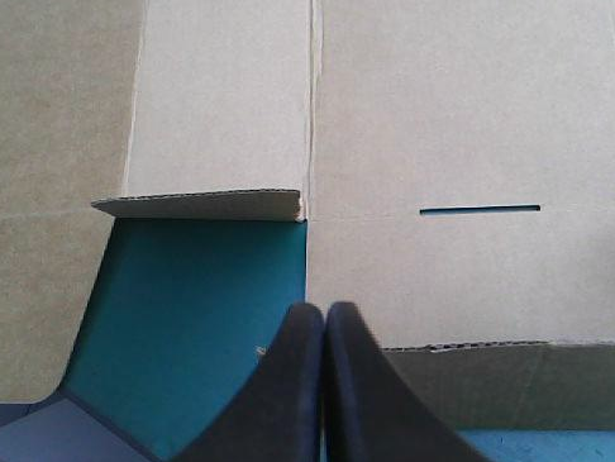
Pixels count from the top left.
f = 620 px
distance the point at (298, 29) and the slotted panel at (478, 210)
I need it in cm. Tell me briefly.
15.0 cm or so.
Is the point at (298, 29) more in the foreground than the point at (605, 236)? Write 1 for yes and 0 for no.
0
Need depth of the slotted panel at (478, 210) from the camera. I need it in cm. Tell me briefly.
About 32.3 cm from the camera.
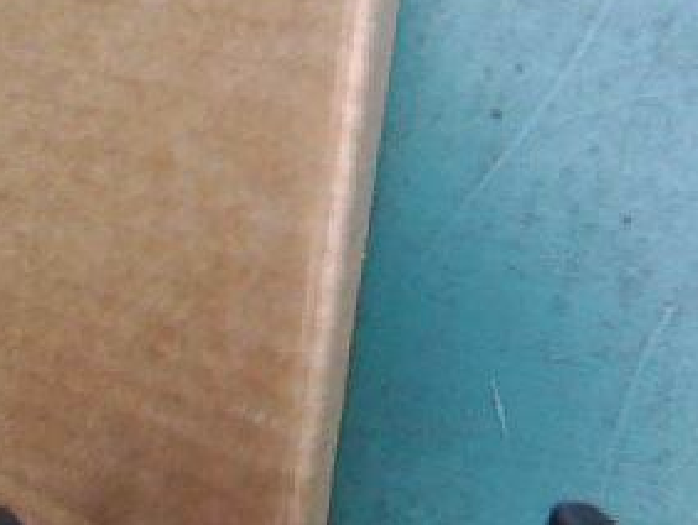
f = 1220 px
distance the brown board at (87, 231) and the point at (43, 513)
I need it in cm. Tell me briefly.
3.6 cm or so.
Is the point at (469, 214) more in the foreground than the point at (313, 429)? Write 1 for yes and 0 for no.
0
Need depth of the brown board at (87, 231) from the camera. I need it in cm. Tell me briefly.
About 15.0 cm from the camera.
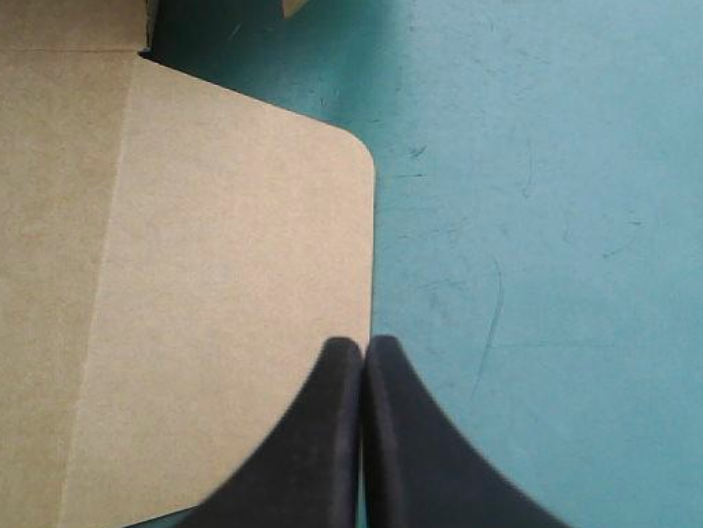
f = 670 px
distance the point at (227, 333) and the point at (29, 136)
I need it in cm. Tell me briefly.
11.9 cm or so.
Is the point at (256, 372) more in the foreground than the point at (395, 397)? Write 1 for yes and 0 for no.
0
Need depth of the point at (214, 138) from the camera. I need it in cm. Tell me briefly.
About 27.6 cm from the camera.
